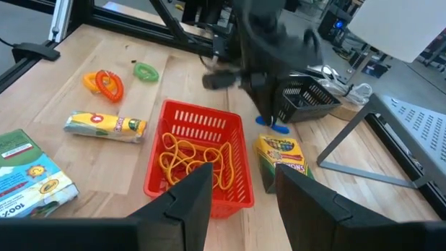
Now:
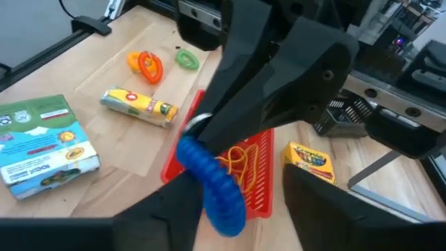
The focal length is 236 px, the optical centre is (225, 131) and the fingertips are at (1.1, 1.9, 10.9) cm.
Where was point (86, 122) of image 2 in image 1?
[54, 153]
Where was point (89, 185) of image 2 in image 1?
[72, 214]
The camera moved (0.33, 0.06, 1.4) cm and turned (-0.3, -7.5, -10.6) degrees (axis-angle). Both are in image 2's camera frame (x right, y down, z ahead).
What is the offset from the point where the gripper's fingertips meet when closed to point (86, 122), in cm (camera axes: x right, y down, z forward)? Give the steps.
In image 1: (54, 153)
Lens distortion: small, but there's too little parallax to triangulate reliably
Depth by eye ≈ 29.0 cm
Right of the camera = (x − centre x) × depth / focal length = (86 − 225) × 29.0 / 236 = -17.1 cm
Down from the camera = (y − centre y) × depth / focal length = (122 − 131) × 29.0 / 236 = -1.1 cm
From the fingertips = (right, down, depth) − fingertips = (-17.1, -1.1, 29.0) − (1.1, 1.9, 10.9) = (-18.2, -3.0, 18.1) cm
Between the fingers? no
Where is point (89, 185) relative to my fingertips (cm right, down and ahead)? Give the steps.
In image 1: (72, 214)
Lens distortion: small, but there's too little parallax to triangulate reliably
Depth by eye ≈ 24.3 cm
Right of the camera ≈ -14.2 cm
Down from the camera ≈ 5.6 cm
From the fingertips = (right, down, depth) − fingertips = (-14.2, 5.6, 24.3) − (1.1, 1.9, 10.9) = (-15.3, 3.7, 13.4) cm
Between the fingers? no
